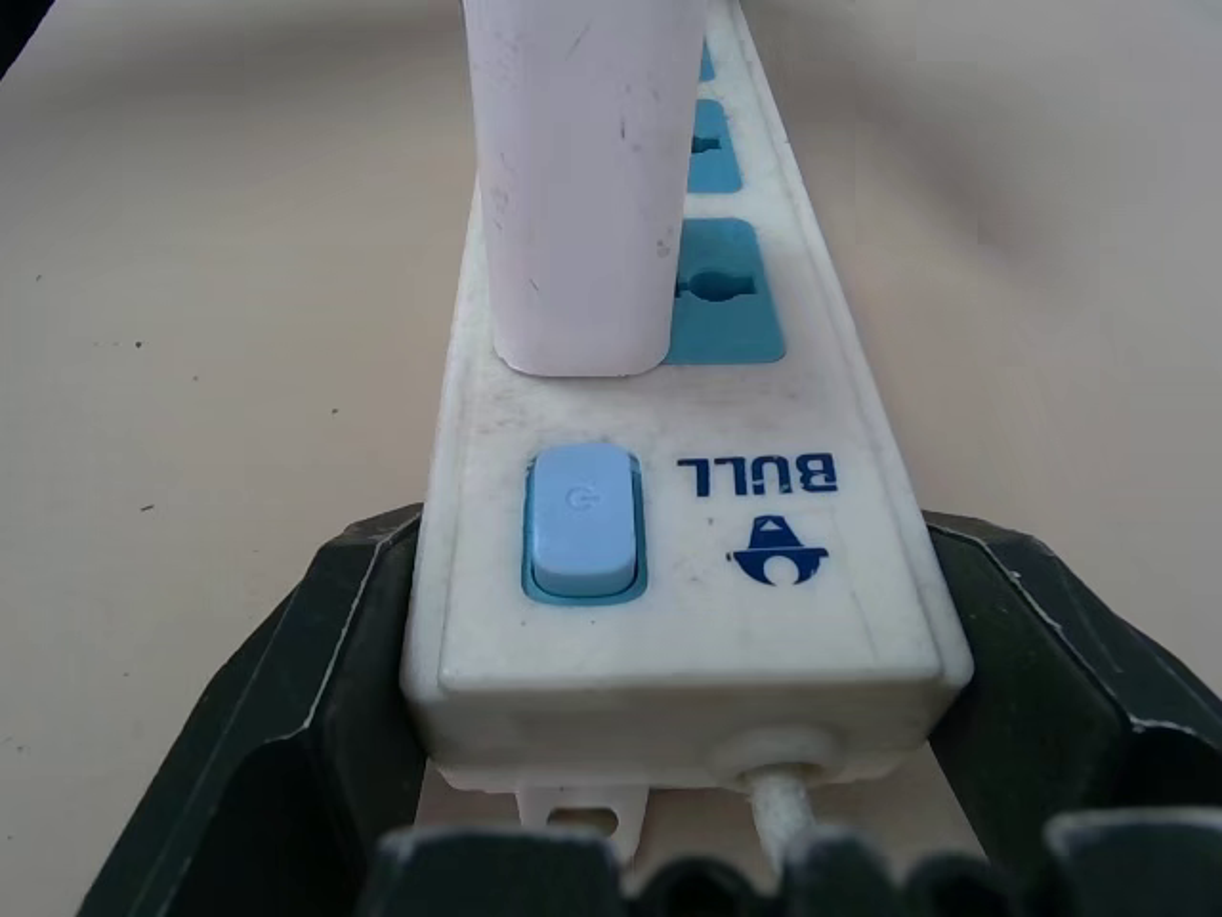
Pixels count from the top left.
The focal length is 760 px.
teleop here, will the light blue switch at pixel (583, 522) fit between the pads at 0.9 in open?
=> Yep
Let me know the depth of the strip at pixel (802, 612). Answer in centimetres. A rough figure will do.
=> 7 cm
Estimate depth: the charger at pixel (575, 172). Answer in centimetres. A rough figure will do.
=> 8 cm
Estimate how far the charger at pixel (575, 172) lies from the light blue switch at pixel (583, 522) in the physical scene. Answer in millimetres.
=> 35 mm
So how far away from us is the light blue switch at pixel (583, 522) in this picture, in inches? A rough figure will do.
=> 3 in
